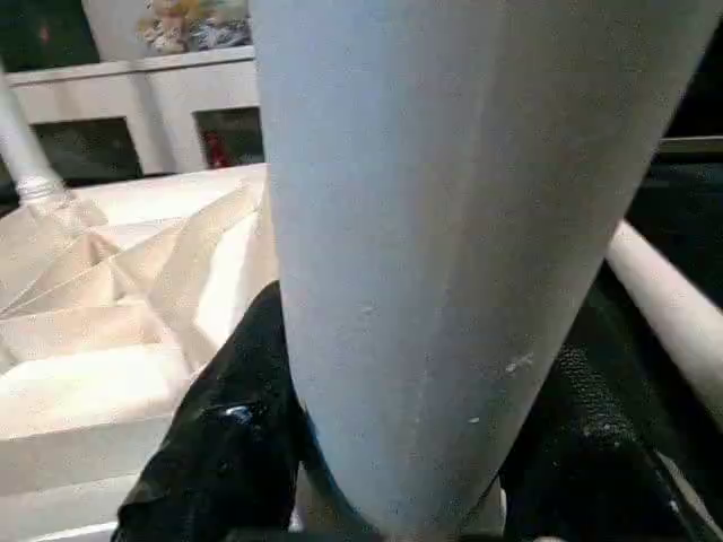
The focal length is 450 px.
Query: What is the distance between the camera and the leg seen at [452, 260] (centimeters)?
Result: 4.8 cm.
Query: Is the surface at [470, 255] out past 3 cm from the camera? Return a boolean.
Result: True
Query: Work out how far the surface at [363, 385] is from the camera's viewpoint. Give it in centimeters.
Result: 6.1 cm.
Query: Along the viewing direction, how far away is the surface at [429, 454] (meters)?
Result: 0.065 m.
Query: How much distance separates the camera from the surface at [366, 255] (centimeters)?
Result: 5.0 cm.
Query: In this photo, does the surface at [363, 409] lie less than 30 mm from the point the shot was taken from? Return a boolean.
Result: False
